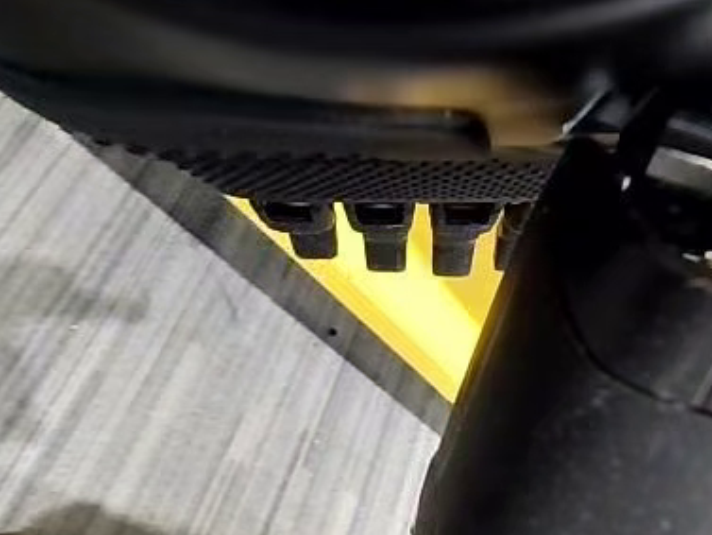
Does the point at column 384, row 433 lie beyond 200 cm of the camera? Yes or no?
no
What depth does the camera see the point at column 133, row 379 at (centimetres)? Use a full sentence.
The depth of the point at column 133, row 379 is 62.7 cm.
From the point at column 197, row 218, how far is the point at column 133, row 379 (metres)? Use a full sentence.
The distance from the point at column 197, row 218 to the point at column 133, row 379 is 0.197 m.
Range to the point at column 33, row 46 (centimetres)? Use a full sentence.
In camera coordinates, the point at column 33, row 46 has a depth of 5.8 cm.
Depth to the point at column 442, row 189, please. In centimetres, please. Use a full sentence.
The point at column 442, row 189 lies at roughly 9.0 cm from the camera.
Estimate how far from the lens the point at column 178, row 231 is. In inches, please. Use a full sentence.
The depth of the point at column 178, row 231 is 27.0 in.
